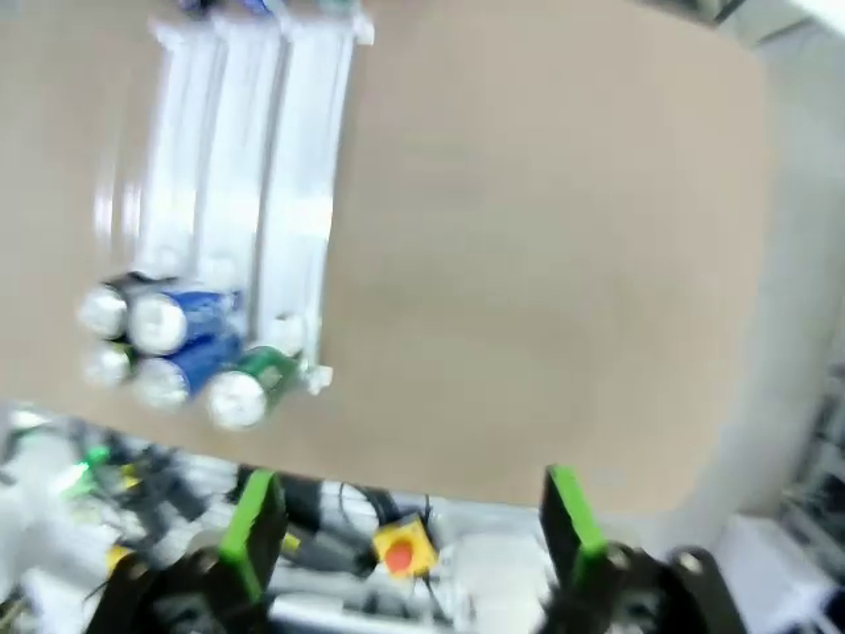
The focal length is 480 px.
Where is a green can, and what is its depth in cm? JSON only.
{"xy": [244, 392], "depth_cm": 36.1}
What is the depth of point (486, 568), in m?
0.624
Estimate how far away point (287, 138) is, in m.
0.441
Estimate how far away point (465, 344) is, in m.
0.493
